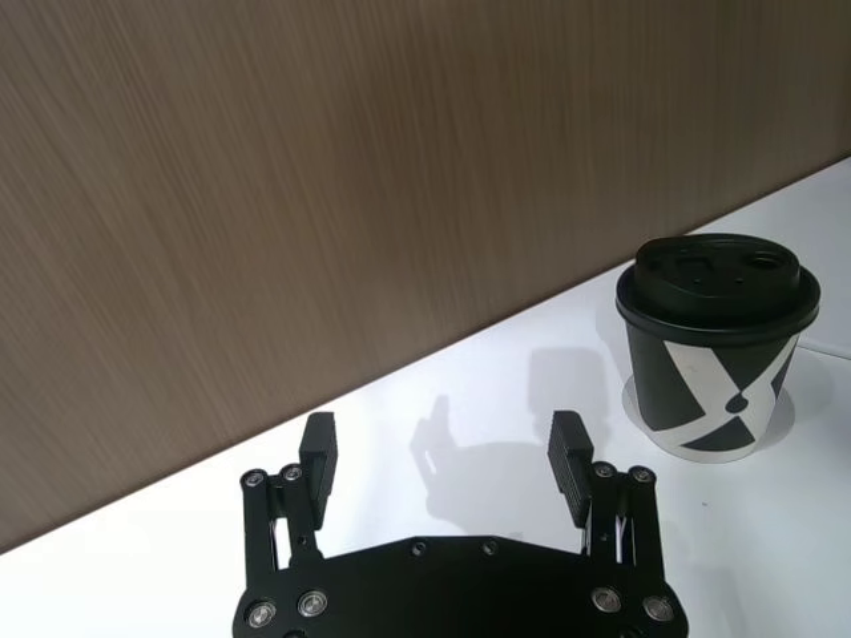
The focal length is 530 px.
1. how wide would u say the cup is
85 millimetres
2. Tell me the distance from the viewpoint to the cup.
226 millimetres
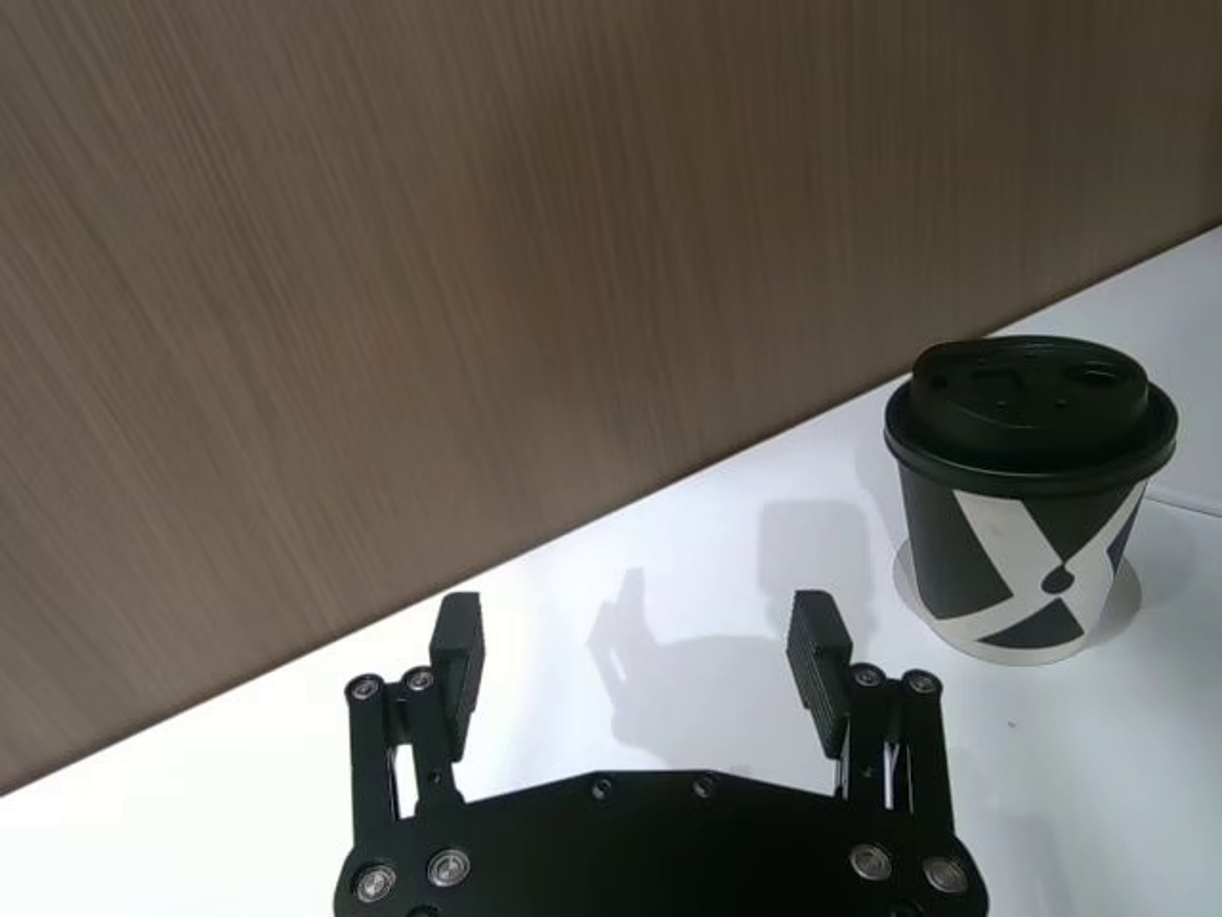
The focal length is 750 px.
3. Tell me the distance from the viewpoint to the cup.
226 millimetres
